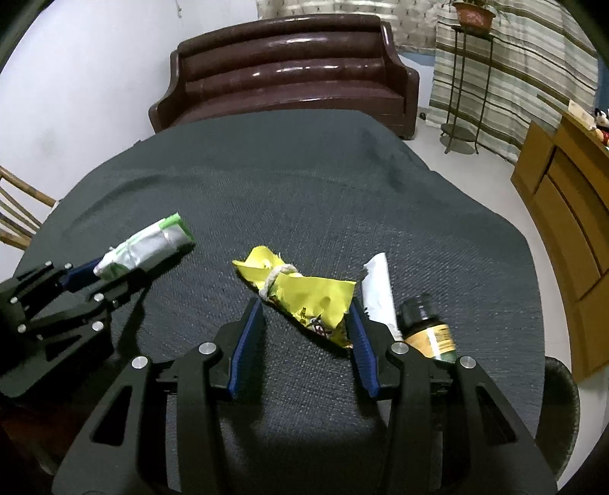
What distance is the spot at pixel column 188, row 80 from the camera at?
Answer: 1.41 metres.
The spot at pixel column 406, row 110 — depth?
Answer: 1.24 metres.
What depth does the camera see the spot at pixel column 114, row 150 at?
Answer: 1.28 metres.
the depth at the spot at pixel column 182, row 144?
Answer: 0.34 metres.
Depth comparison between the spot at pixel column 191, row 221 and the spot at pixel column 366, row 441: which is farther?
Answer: The spot at pixel column 191, row 221.
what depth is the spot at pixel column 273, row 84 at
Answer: 1.46 metres.
